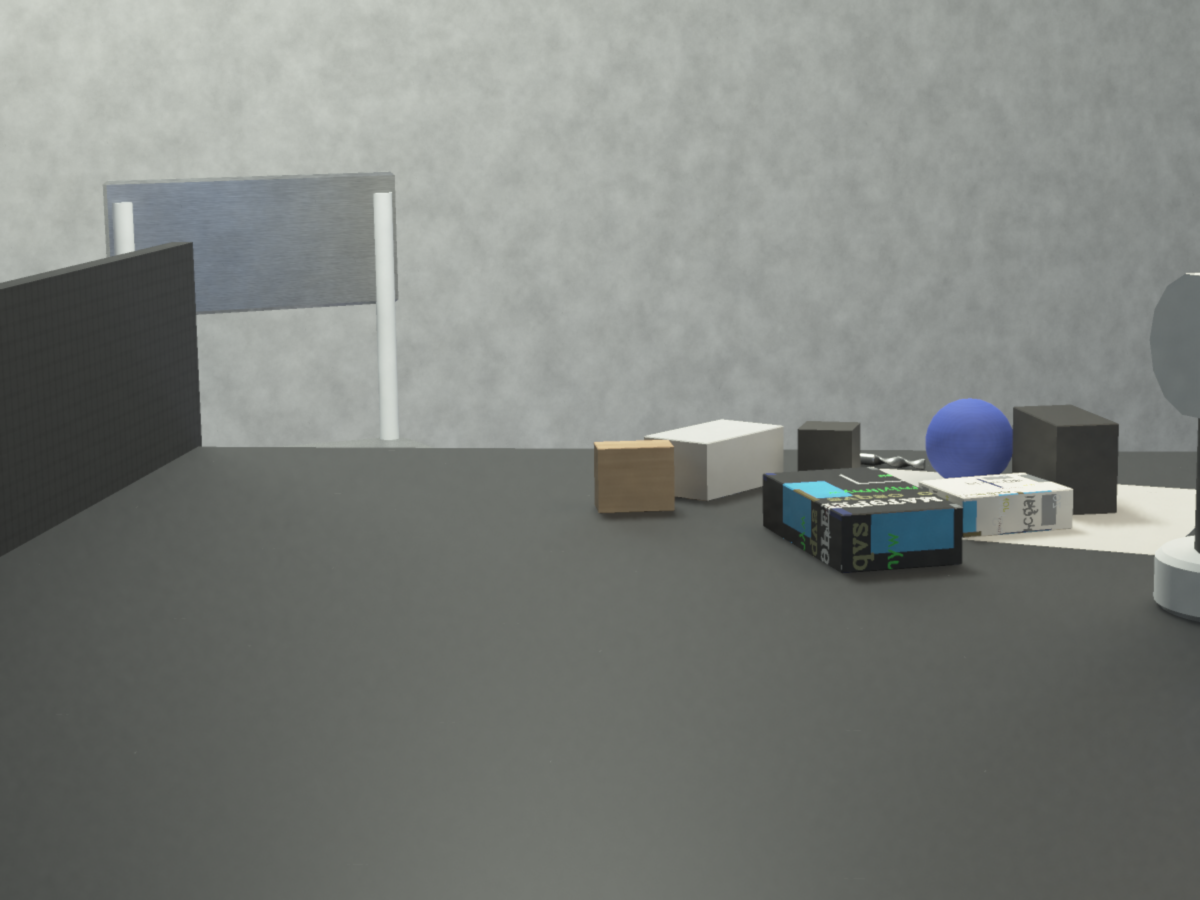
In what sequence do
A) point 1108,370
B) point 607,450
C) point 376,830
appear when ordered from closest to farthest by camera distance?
point 376,830, point 607,450, point 1108,370

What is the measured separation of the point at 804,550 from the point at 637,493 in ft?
0.621

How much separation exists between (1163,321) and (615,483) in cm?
48.2

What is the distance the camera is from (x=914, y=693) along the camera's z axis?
1.159m

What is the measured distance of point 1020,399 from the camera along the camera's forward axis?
482.5cm

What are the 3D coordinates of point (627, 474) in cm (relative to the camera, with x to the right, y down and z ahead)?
(2.1, 1.9, 165.3)

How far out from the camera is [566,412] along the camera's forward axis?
433.1cm

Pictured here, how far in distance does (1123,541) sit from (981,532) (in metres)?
0.098

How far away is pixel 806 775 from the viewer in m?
1.025

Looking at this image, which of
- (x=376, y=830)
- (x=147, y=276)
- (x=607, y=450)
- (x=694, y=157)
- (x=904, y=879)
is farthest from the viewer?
(x=694, y=157)

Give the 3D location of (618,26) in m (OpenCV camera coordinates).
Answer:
(0.036, -0.828, 4.261)

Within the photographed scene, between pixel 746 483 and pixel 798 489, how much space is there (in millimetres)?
213

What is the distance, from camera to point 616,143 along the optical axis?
429.5 cm

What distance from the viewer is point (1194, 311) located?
1289 mm

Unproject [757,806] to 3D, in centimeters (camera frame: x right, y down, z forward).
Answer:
(7.1, 16.1, 98.3)

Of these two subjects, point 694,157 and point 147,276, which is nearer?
point 147,276

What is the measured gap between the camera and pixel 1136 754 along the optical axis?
3.444ft

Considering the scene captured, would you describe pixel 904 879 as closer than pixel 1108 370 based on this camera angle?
Yes

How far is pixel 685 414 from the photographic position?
14.606 feet

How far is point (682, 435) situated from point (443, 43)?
8.267 feet

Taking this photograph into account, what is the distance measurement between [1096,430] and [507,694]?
0.626 m

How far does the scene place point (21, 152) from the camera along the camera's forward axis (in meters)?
3.788
